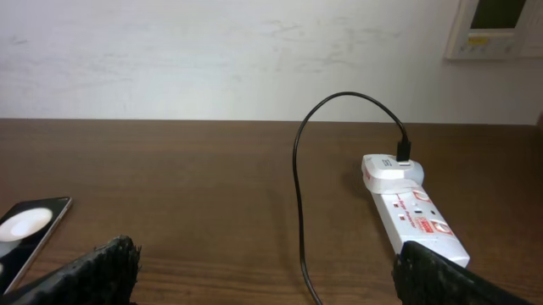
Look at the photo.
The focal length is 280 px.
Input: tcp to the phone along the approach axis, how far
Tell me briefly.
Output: 20.4 centimeters from the fingertips.
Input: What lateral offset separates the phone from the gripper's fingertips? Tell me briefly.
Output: Estimate: 30.3 centimeters to the left.
